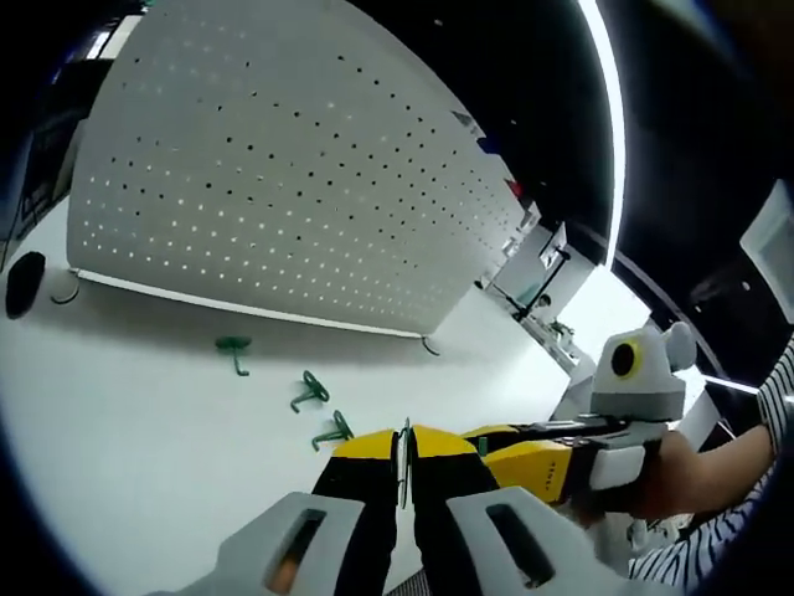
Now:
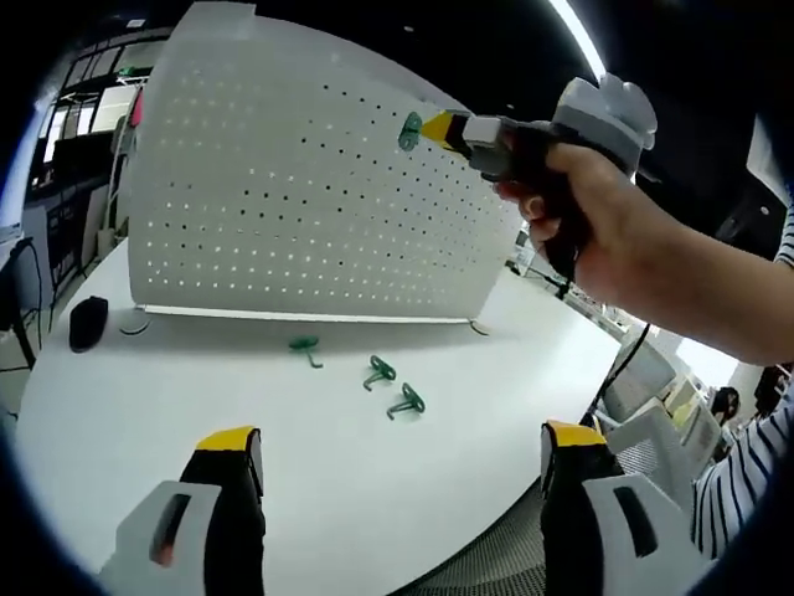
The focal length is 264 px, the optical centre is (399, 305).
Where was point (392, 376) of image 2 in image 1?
[325, 398]
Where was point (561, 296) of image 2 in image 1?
[518, 318]
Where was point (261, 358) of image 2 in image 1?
[184, 354]
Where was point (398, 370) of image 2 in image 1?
[332, 392]
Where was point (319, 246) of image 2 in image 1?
[269, 232]
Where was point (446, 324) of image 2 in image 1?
[395, 337]
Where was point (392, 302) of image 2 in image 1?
[343, 306]
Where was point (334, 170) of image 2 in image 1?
[305, 147]
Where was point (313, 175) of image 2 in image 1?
[279, 148]
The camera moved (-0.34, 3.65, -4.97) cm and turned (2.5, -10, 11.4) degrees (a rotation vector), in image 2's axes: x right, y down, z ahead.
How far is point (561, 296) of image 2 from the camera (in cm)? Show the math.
Match in image 1: (518, 318)
Lens distortion: too large to triangulate
Depth by eye ≈ 189.6 cm
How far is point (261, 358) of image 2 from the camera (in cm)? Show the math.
Match in image 1: (184, 354)
Lens distortion: too large to triangulate
Depth by eye ≈ 28.6 cm
